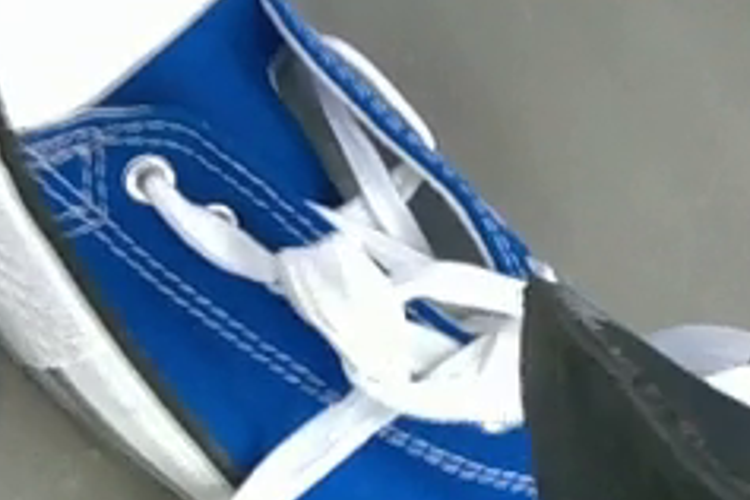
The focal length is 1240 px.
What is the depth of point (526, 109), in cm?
36.7
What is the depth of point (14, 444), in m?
0.24
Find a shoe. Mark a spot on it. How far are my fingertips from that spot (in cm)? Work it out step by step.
Where the fingertips would meet: at (252, 317), depth ≈ 14.9 cm
Shoe: at (216, 232), depth ≈ 23.7 cm
Ahead = object depth − fingertip depth = 23.7 − 14.9 = 8.8 cm
Right of the fingertips ≈ -0.6 cm
Down from the fingertips ≈ -0.5 cm
Total distance = √(ahead² + right² + down²) = √(8.8² + (-0.6)² + (-0.5)²) = 8.8 cm
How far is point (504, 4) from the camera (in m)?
0.38
